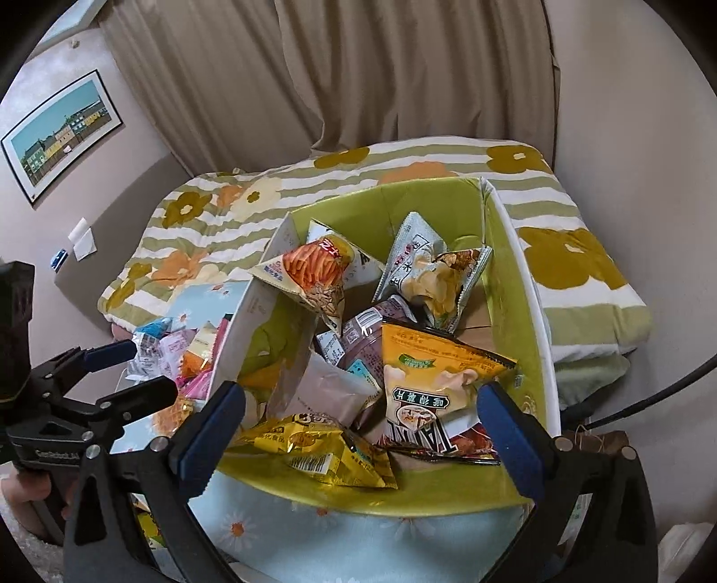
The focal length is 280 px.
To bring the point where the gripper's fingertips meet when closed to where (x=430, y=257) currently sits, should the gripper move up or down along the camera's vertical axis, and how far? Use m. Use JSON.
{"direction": "up", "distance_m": 0.089}

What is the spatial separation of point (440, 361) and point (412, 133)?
1.31m

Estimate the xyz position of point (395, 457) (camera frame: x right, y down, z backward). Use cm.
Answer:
(3.2, 13.2, -21.7)

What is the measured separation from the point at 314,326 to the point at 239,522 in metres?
0.28

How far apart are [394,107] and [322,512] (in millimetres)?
1458

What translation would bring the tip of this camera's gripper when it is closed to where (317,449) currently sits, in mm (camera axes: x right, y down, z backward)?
(-32, 66, -52)

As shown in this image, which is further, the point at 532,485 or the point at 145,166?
the point at 145,166

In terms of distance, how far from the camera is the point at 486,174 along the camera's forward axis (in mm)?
785

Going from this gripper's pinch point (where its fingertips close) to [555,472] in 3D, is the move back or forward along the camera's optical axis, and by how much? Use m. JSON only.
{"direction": "back", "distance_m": 0.077}

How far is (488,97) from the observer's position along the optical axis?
2.843 ft

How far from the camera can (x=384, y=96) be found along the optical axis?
3.366 feet

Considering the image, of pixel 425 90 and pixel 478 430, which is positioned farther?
pixel 425 90

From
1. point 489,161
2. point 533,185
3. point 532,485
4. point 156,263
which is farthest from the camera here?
point 156,263

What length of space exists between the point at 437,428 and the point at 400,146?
44.59 inches

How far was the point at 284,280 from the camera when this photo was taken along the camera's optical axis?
0.914 feet

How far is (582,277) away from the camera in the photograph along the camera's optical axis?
409 millimetres

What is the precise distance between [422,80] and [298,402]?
1325 millimetres

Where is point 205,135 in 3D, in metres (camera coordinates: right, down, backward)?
(-0.957, -1.073, -1.265)

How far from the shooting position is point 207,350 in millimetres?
334

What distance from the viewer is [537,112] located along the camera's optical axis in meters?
0.79

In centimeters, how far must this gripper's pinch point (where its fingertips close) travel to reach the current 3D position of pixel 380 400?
12.5

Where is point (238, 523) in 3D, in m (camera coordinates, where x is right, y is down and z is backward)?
(-0.144, 0.257, -0.232)

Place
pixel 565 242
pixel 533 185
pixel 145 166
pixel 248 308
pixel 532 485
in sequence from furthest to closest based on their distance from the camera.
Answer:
1. pixel 145 166
2. pixel 533 185
3. pixel 565 242
4. pixel 248 308
5. pixel 532 485

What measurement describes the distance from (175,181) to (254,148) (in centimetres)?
55.5

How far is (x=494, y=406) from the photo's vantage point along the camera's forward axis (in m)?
0.09

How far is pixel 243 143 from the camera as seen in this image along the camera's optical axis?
1.35 meters

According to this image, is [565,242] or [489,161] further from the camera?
[489,161]
